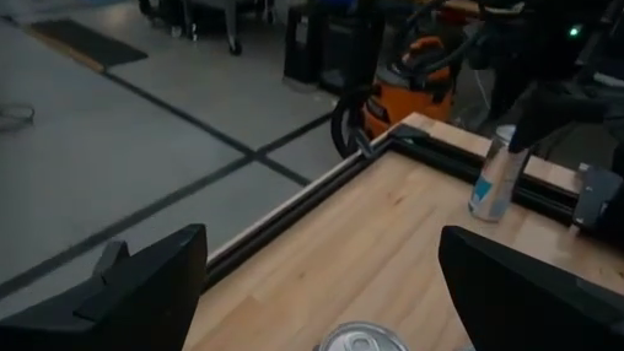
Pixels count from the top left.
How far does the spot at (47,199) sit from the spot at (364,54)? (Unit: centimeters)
Roughly 218.0 cm in a straight line.

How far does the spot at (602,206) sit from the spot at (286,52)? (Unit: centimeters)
Roughly 277.8 cm in a straight line.

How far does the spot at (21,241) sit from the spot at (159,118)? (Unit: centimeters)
Roughly 113.3 cm in a straight line.

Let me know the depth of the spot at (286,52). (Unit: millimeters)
Maybe 3117 mm.

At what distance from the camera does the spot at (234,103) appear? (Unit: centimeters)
Roughly 271.7 cm.

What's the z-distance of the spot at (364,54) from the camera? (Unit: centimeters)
Roughly 288.1 cm.

